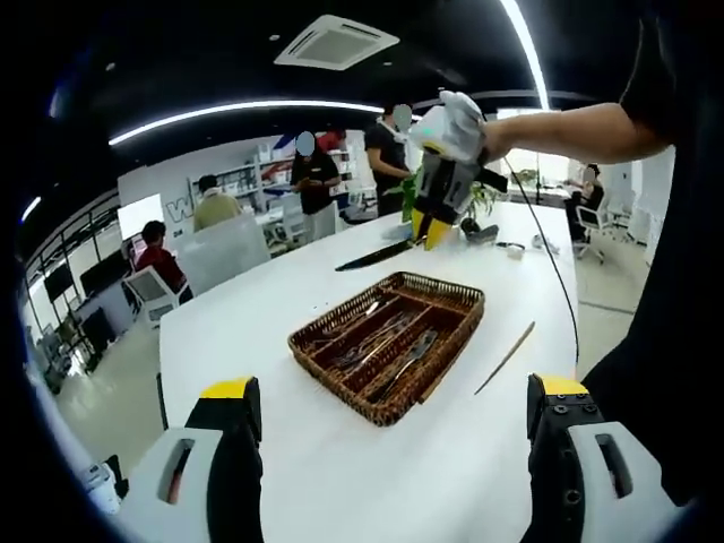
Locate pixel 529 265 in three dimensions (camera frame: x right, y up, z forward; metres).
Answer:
(0.477, 0.045, 0.690)

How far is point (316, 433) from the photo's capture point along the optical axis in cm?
29.0

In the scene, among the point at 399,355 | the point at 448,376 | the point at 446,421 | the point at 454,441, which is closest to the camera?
the point at 454,441

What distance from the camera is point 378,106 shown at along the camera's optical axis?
390.5cm

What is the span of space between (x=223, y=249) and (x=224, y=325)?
1.751 ft

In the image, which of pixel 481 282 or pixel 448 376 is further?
pixel 481 282

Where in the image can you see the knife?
(373,257)

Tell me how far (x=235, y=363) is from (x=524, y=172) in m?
4.342

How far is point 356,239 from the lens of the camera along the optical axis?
1183 millimetres

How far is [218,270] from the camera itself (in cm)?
91.1

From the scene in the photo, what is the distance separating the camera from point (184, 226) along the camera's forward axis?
352.7cm

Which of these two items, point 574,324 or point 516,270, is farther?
point 516,270

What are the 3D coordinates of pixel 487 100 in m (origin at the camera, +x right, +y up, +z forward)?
(2.184, 3.864, 3.755)

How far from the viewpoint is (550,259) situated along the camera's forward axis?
70.5 cm

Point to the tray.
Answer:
(339, 373)

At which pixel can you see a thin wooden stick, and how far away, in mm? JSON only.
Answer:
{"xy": [507, 356], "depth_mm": 381}

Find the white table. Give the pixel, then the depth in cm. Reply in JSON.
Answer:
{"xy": [249, 306], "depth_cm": 67.3}

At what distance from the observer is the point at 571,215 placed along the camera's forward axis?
231.2 cm

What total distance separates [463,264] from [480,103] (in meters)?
5.277

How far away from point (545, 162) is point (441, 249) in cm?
444.0

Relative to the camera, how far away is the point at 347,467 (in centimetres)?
23.8
